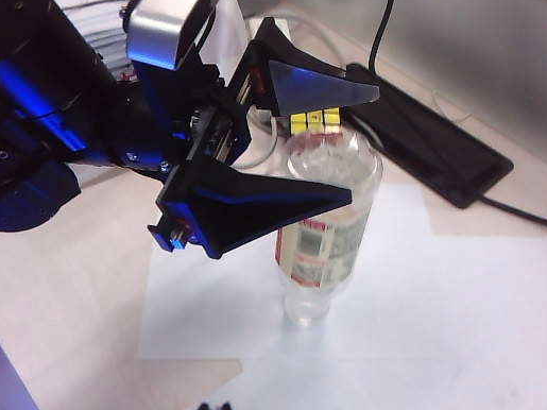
> Depth-wise, which is further back, point <189, 94> or point <441, 362>? Tell me briefly.
Looks like point <441, 362>.
> Depth-wise, which is further back, point <300, 229> or point <457, 189>? Tell me briefly.
Looks like point <457, 189>.
> Depth-wise, which is further back, point <178, 379> or point <17, 132>? Tell me briefly.
Looks like point <178, 379>.
> Point <17, 132> from point <178, 379>, distance? Tell me briefly.
About 241 mm.
